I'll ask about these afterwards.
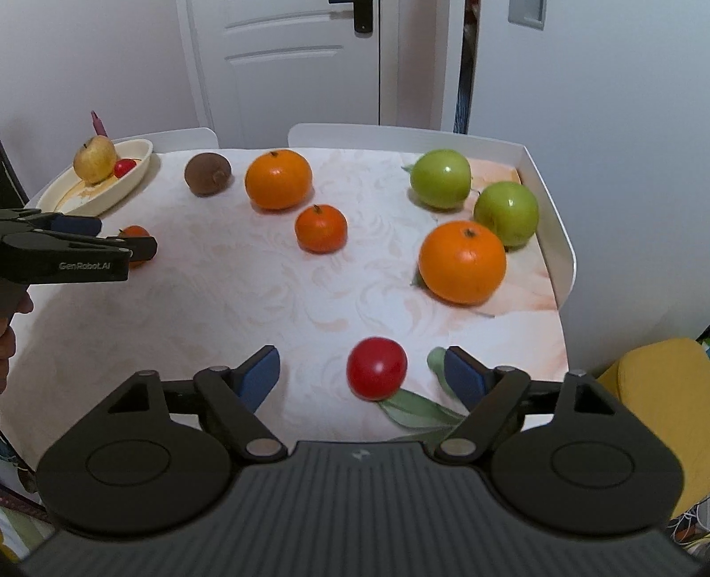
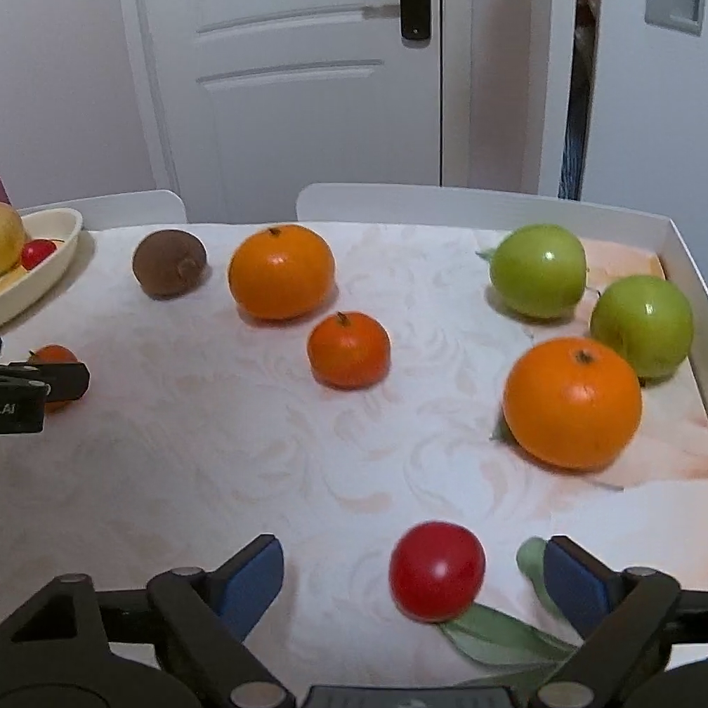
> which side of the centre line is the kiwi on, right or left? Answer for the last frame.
left
